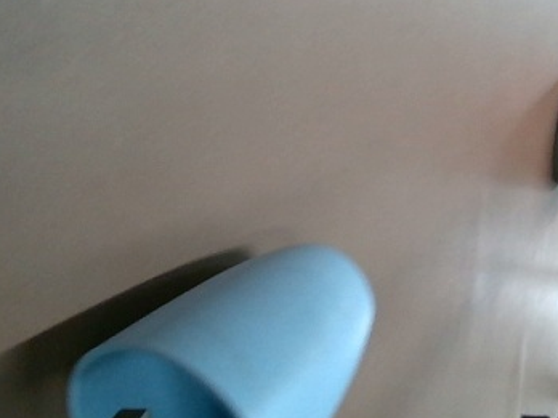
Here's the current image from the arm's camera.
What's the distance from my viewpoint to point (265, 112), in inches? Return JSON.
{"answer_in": 10.8}
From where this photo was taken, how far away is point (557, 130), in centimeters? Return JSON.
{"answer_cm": 74.8}
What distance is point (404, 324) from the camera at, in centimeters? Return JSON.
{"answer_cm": 44.7}
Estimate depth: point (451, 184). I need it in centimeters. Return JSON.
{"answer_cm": 47.5}
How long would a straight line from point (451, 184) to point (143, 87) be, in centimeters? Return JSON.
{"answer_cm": 31.3}
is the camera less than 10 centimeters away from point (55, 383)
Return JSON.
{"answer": false}
